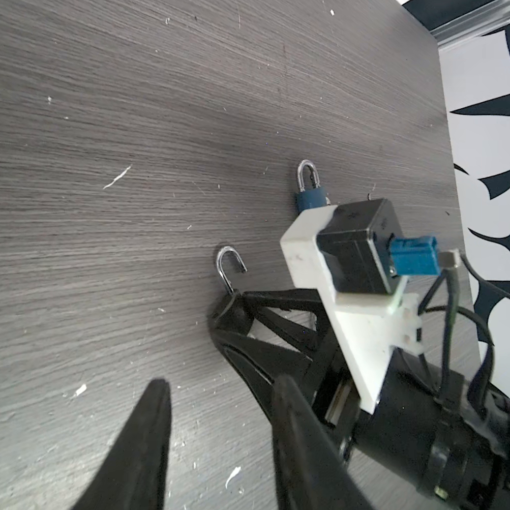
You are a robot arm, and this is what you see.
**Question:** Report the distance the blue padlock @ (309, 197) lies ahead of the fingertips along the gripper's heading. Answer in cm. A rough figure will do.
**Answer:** 23 cm

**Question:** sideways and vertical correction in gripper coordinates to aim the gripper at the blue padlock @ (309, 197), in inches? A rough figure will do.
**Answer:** right 4 in, down 2 in

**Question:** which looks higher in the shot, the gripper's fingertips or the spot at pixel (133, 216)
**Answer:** the spot at pixel (133, 216)

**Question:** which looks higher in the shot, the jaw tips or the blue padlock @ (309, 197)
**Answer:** the blue padlock @ (309, 197)

